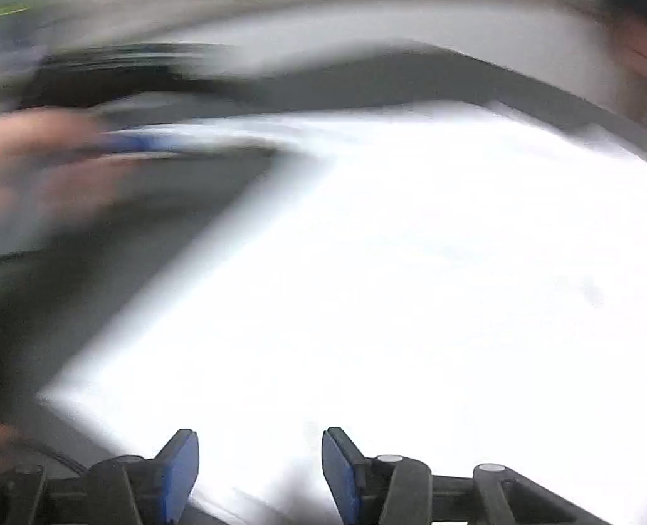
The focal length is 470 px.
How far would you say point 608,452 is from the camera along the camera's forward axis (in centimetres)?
23.4

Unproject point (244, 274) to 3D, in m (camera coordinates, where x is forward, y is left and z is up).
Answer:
(0.395, 0.067, -0.010)

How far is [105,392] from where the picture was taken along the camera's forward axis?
300mm

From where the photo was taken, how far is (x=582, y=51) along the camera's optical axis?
128.0cm

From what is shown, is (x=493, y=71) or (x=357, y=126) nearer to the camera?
(x=357, y=126)

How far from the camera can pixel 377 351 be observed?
316 mm

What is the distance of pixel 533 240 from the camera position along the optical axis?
0.405m

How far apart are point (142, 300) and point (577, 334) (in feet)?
1.158

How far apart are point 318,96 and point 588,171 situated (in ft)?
1.444

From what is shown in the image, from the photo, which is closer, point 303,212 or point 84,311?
point 84,311

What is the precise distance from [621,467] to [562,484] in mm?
47

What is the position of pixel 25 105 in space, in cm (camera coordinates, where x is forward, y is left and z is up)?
(27.6, 20.9, 12.4)

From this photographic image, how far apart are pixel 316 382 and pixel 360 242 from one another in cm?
15.7

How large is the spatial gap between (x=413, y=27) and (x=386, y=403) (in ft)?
3.204

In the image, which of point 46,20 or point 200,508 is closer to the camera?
point 200,508

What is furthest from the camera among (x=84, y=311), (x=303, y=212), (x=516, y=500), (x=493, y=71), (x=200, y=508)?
(x=493, y=71)

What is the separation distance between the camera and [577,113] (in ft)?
2.235

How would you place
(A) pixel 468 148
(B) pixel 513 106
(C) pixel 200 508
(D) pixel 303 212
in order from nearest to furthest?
1. (C) pixel 200 508
2. (D) pixel 303 212
3. (A) pixel 468 148
4. (B) pixel 513 106

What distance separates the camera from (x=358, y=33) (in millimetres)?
937

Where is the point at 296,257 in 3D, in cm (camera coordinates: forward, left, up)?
(40.6, 2.4, 0.4)

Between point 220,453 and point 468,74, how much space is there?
838 mm

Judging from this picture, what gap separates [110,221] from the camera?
48.6 centimetres

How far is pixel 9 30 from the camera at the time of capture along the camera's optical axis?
0.606 m
